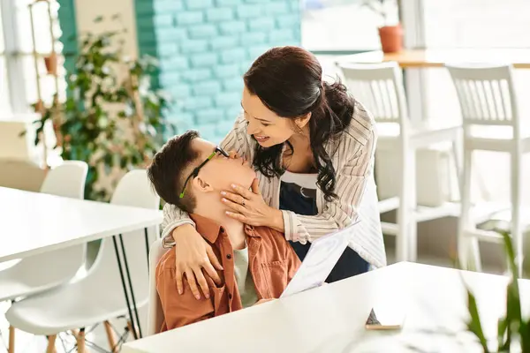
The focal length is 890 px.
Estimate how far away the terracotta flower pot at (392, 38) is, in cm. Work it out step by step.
Edge pixels: (391, 25), (390, 53)
True size ≈ 14.7 cm
Size in pixels = √((391 − 390)² + (53 − 25)²) = 28 px
Distance = focal length × true size / size in pixels = 890 × 14.7 / 28 = 467.2 cm
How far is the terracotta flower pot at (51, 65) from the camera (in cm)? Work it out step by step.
Edge pixels: (52, 52), (52, 74)
True size ≈ 14.9 cm
Size in pixels = 74 − 52 = 22 px
Distance = focal length × true size / size in pixels = 890 × 14.9 / 22 = 602.8 cm
